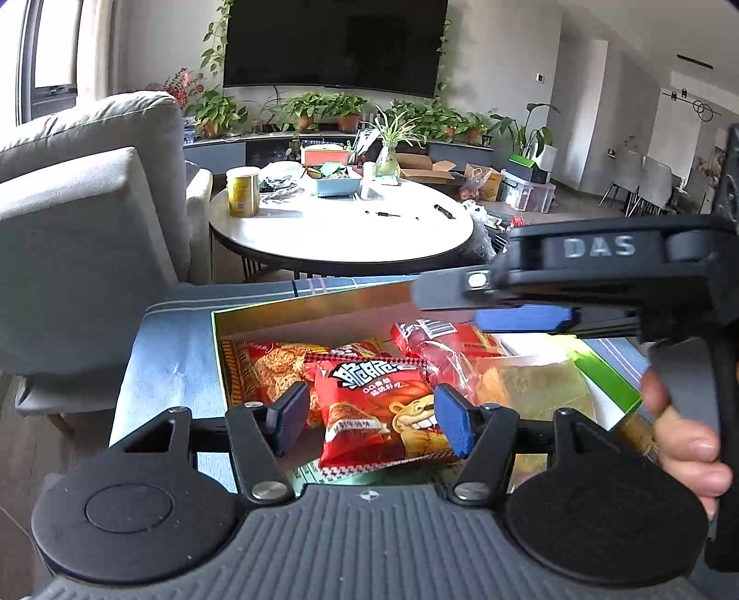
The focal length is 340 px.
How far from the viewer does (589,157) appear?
3.214 m

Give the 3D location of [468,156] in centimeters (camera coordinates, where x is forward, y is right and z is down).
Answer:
(246.9, 77.8, -122.2)

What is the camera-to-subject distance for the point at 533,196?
2467 mm

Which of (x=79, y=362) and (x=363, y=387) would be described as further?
(x=79, y=362)

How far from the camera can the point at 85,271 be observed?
1.106 ft

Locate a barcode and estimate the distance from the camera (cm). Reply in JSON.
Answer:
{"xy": [439, 328], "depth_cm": 26.6}

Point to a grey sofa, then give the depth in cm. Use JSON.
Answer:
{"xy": [93, 208], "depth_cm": 26.9}

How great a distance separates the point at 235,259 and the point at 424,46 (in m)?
2.372

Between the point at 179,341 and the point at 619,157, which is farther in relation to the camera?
the point at 619,157

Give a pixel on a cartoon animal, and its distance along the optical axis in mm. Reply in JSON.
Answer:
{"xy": [416, 422], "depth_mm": 177}

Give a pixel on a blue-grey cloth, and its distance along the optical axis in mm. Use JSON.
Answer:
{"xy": [171, 365], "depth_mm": 276}

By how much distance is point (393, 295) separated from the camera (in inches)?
12.00

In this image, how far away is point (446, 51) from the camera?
2.128 m

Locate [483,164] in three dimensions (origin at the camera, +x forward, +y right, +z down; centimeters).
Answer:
(255.2, 93.1, -120.3)

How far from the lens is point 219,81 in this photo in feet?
5.693

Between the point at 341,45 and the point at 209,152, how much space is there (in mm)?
1152

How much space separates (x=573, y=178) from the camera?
3.472 metres

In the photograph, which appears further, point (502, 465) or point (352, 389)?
point (352, 389)

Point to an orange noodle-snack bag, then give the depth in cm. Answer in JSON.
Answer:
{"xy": [263, 374], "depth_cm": 23.1}

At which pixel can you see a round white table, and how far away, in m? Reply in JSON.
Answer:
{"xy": [342, 226], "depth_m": 0.792}

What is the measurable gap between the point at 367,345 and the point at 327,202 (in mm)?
724

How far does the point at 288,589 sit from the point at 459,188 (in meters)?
2.668

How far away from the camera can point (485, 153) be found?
98.84 inches
